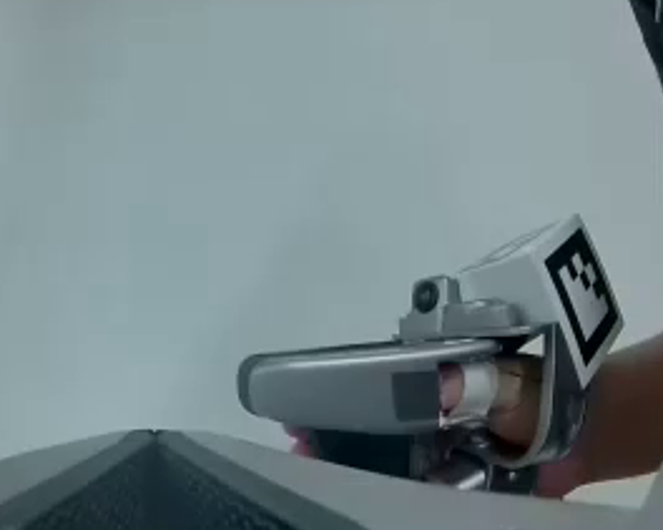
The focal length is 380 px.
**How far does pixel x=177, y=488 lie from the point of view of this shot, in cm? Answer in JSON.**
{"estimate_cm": 8.8}

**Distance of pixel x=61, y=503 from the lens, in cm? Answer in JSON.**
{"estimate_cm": 5.5}

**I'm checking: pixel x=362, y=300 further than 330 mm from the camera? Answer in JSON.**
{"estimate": true}

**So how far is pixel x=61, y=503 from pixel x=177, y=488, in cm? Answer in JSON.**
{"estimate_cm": 3.7}

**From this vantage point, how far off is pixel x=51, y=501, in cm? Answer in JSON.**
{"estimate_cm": 5.3}

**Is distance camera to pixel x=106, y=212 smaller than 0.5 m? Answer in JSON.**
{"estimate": false}

